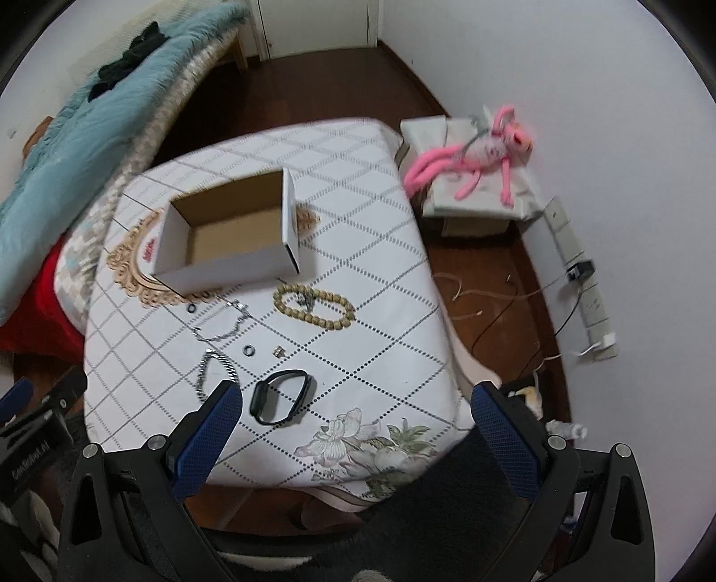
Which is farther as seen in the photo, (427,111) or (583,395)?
(427,111)

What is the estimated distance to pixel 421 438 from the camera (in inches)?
10.56

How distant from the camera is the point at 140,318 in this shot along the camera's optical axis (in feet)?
1.041

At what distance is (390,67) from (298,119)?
87.1cm

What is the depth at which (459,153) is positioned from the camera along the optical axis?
0.683 metres

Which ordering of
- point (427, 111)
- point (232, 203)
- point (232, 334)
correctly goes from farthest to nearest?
point (427, 111) > point (232, 203) > point (232, 334)

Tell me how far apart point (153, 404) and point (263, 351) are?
185mm

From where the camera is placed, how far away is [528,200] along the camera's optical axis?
643 millimetres

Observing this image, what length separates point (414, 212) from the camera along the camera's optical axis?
779 mm

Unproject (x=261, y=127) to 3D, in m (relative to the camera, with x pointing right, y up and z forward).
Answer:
(-0.460, 0.858, 1.091)

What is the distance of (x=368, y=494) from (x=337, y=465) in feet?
0.283

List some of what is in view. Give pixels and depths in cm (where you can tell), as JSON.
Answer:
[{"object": "power strip", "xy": [582, 286], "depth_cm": 52.1}, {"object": "pink plush toy", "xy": [483, 152], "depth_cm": 65.2}, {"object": "white patterned table", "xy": [381, 277], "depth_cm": 33.0}, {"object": "thick silver chain", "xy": [210, 370]}, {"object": "black wristband", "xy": [280, 396], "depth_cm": 28.6}, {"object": "thin silver chain", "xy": [226, 324]}]

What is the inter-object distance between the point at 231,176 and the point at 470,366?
47.6 centimetres

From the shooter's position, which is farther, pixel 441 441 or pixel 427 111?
pixel 427 111

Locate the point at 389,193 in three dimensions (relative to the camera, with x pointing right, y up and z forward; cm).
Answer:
(4.8, 15.9, 37.4)

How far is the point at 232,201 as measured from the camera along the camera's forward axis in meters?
0.339

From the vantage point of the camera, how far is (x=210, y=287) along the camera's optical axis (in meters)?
0.325

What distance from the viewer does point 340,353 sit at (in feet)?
0.990
